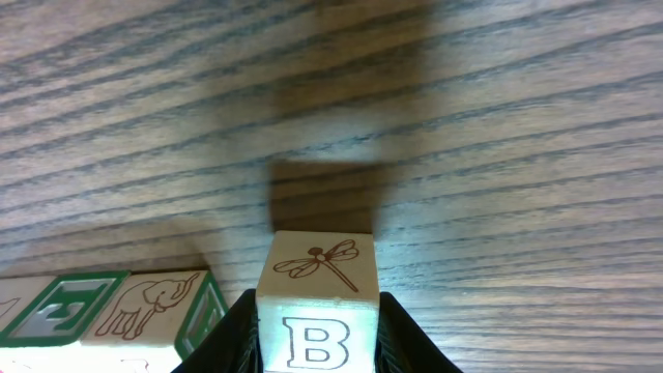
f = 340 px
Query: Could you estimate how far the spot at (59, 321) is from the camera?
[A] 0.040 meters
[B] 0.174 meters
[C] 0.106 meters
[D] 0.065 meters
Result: [C] 0.106 meters
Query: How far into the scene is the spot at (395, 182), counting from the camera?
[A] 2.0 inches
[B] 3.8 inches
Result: [B] 3.8 inches
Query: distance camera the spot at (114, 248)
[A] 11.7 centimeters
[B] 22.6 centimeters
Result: [A] 11.7 centimeters
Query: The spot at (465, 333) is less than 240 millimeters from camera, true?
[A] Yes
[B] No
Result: [A] Yes
